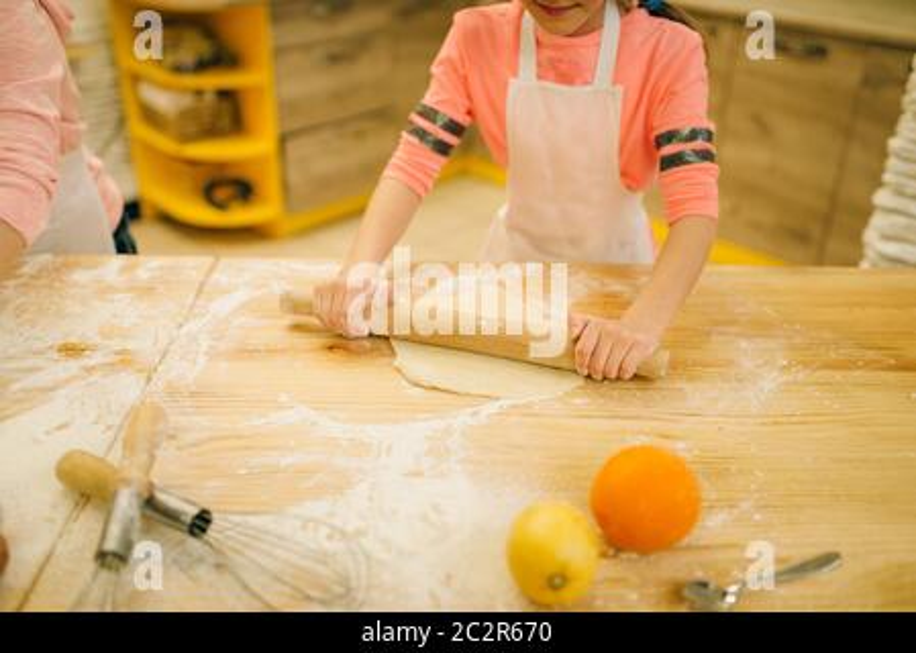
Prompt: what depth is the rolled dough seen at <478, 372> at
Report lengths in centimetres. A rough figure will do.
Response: The depth is 121 centimeters.

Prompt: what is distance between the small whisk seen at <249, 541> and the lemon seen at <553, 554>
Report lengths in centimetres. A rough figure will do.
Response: 24 centimeters or so.

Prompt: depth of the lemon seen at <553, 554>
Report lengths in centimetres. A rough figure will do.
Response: Roughly 90 centimeters.

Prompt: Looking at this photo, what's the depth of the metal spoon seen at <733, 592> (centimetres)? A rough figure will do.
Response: The depth is 93 centimeters.

